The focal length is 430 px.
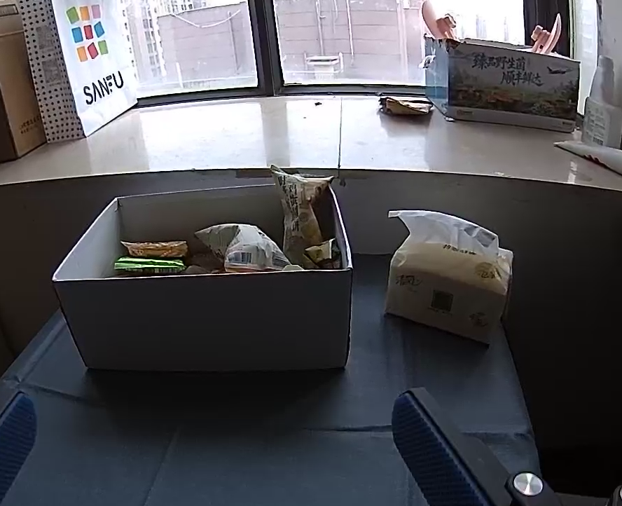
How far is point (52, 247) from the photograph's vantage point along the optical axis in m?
0.666

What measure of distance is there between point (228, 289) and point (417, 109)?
1.919ft

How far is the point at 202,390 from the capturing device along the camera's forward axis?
405 mm

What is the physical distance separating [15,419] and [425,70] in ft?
3.454

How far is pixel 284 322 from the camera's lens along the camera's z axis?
1.300 feet

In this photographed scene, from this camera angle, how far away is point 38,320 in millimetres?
766

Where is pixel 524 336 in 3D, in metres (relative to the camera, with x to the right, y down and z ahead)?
(0.364, 0.130, 0.650)

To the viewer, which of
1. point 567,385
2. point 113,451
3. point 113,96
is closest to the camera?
point 113,451

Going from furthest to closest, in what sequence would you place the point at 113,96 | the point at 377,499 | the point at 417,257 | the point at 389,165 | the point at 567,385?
the point at 113,96
the point at 567,385
the point at 389,165
the point at 417,257
the point at 377,499

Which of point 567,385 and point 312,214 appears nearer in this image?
point 312,214

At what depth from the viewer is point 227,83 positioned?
108.5 centimetres

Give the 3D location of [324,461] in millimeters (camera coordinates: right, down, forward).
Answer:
(19, 175, 338)

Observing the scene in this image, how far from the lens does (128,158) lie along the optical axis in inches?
25.92

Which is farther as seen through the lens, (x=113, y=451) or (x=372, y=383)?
(x=372, y=383)

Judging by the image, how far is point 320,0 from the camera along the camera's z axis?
94.9 cm

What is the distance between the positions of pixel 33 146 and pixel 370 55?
0.846 m

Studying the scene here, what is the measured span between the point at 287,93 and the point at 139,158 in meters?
0.523

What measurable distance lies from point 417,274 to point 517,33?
2.890 feet

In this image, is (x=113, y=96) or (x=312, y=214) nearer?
(x=312, y=214)

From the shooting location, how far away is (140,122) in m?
0.893

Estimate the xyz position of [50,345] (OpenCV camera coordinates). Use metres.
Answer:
(-0.315, 0.115, 0.450)

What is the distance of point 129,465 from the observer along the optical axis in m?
0.321

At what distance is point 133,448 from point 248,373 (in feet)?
0.457
